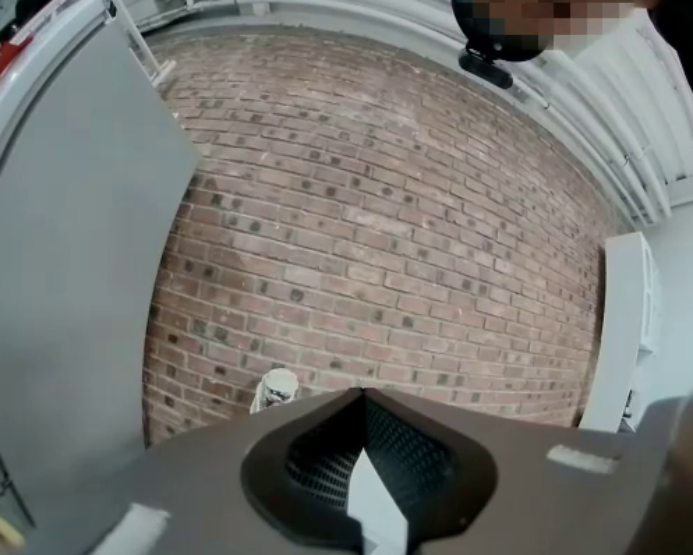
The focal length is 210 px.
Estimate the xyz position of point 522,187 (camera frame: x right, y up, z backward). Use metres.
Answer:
(0.797, 0.428, -0.755)

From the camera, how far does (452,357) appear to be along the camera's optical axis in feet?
2.102

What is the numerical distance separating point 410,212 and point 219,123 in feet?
2.526

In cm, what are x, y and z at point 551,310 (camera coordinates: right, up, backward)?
(93.8, -13.9, -71.7)

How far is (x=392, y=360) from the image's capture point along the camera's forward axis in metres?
0.618

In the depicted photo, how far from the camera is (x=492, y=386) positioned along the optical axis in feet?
2.129

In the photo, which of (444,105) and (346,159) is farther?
(444,105)

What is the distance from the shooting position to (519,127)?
31.84 inches

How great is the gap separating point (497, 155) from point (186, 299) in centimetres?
133.2

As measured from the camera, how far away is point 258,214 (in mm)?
615

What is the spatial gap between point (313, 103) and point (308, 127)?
0.413 ft

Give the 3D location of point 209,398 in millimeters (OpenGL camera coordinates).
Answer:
(-434, -371, -543)

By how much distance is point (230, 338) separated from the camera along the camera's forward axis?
22.51 inches

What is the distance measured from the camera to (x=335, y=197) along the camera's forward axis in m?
0.646

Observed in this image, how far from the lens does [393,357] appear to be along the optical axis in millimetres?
619

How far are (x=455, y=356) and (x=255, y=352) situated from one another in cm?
64.7

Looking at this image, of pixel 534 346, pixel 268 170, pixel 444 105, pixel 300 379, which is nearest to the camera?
pixel 300 379

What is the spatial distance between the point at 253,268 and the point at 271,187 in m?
0.260

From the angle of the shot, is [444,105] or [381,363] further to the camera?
[444,105]

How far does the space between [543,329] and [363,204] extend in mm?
938

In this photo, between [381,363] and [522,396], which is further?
[522,396]

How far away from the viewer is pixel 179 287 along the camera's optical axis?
56.7 centimetres

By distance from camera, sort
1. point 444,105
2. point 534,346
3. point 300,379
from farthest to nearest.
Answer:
point 444,105, point 534,346, point 300,379
